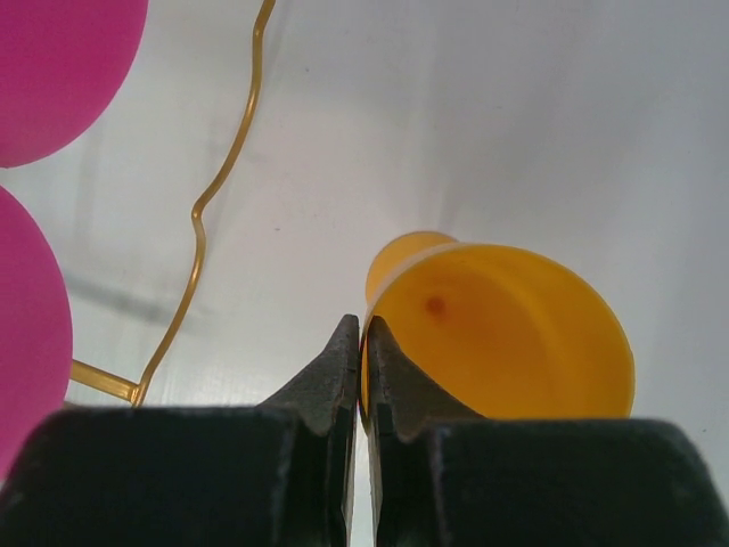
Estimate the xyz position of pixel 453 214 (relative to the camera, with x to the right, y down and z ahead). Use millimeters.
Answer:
(56, -38, 289)

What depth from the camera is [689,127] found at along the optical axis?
28.4 centimetres

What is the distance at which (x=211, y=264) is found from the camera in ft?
0.955

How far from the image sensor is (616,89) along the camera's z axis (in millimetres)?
280

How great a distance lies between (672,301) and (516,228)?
12.1cm

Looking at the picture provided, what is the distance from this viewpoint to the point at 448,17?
272 millimetres

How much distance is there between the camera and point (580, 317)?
17.0 cm

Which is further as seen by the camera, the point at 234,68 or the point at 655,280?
the point at 655,280

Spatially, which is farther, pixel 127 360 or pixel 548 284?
pixel 127 360

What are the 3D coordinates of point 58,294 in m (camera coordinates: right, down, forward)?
(-0.071, 0.005, 0.101)

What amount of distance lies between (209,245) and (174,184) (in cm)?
4.4

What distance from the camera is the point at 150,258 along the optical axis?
0.290 meters

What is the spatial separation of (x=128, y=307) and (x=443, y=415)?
28.0 centimetres

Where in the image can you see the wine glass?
(513, 342)

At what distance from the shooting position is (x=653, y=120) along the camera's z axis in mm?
283

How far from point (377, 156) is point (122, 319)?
0.201 m

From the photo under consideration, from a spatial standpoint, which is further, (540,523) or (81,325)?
(81,325)

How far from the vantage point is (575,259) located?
0.295 meters
